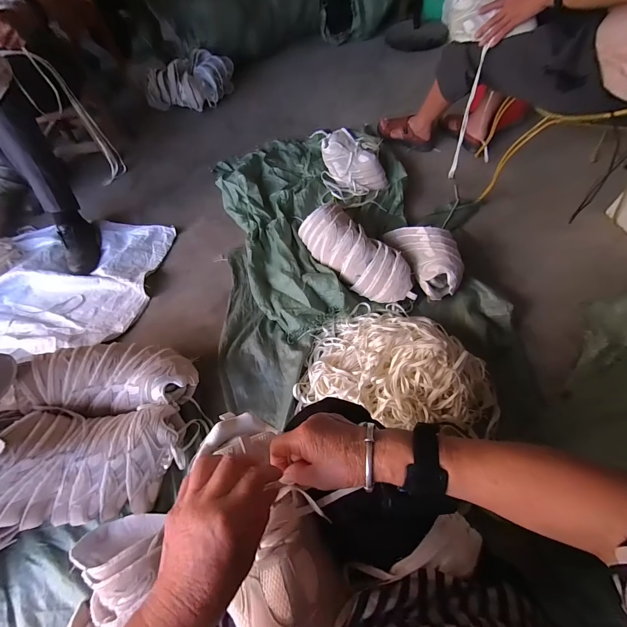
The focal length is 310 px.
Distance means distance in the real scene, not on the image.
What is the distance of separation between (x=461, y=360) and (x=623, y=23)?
928mm

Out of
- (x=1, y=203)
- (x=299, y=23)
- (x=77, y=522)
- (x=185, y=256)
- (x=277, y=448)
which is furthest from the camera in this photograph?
(x=299, y=23)

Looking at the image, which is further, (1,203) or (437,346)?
(1,203)

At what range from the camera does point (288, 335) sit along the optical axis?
0.931 metres

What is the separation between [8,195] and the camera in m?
1.379

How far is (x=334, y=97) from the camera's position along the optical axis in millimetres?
1893

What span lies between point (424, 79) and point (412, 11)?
0.578 metres

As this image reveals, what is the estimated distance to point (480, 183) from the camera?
141.2cm

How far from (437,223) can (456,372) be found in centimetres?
62.8

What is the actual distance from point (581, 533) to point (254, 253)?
3.259ft

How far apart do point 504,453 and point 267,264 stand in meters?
0.910

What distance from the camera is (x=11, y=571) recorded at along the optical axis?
27.05 inches

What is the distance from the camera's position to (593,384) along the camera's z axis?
2.414 ft

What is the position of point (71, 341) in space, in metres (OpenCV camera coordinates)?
(-0.749, 0.088, 0.963)

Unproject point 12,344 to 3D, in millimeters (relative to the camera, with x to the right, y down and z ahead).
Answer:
(-963, 98, 999)

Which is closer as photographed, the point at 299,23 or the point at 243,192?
the point at 243,192

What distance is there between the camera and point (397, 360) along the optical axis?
75.2 centimetres

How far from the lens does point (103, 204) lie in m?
1.327

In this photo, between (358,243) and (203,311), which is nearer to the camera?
(358,243)

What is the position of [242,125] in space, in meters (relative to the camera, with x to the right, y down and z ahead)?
(-0.366, -0.972, 1.610)

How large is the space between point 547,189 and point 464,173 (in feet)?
1.456

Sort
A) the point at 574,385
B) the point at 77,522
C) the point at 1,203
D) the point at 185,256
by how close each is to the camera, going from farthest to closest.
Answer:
the point at 1,203 > the point at 185,256 > the point at 574,385 > the point at 77,522

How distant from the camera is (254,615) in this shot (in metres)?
0.309
